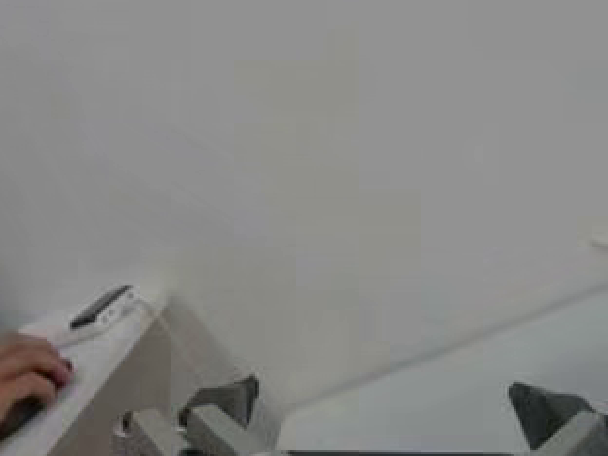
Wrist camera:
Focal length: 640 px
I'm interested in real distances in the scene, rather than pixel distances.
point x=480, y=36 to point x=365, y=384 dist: 0.411 meters
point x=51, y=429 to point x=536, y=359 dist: 0.449 meters
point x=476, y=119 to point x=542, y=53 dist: 0.094 meters
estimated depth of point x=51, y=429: 0.503 meters
